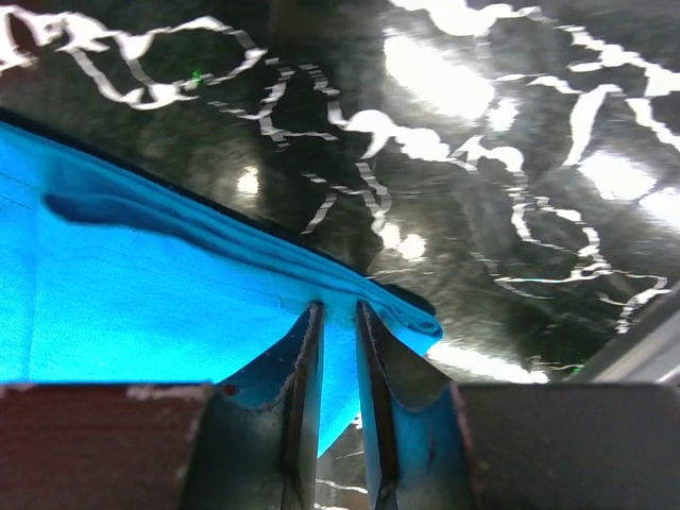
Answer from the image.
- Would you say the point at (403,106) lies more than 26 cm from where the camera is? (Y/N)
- N
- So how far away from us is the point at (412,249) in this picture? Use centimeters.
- 14.1 cm
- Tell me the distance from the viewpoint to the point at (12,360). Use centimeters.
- 15.9 cm
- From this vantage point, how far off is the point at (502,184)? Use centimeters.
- 12.9 cm
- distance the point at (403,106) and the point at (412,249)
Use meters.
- 0.048 m
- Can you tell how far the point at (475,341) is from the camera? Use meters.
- 0.170 m
